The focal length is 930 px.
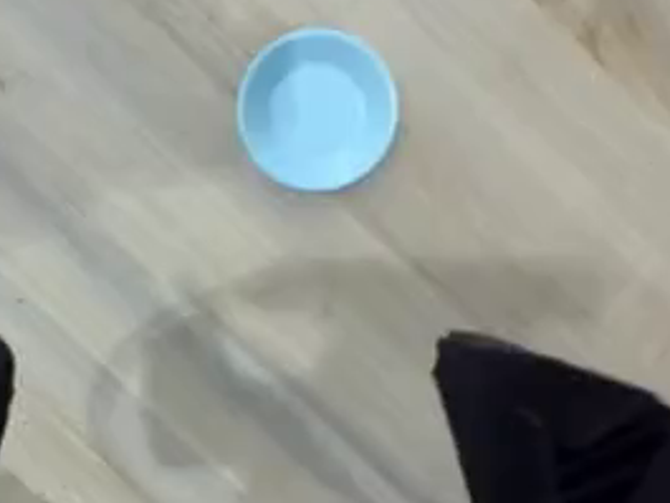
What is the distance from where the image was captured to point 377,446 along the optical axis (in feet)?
1.580

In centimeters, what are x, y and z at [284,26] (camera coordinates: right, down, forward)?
(-2.6, -11.2, 46.7)

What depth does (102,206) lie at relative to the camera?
462 mm

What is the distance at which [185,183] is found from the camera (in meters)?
0.466

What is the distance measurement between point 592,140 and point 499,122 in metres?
0.047

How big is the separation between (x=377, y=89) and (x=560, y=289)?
13.7 centimetres

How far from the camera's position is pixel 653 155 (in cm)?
48.8

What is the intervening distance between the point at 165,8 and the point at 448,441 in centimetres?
26.3

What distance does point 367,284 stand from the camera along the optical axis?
0.477 metres

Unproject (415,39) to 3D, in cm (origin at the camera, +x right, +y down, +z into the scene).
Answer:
(3.9, -10.5, 47.3)

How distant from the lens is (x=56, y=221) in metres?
0.460

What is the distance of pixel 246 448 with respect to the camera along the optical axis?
47.5 cm

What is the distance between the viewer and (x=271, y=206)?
470mm

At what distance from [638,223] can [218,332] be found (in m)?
0.218

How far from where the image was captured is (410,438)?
483 mm

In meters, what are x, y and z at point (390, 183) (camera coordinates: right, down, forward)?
(0.027, -0.034, 0.476)

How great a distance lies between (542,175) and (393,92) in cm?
8.7
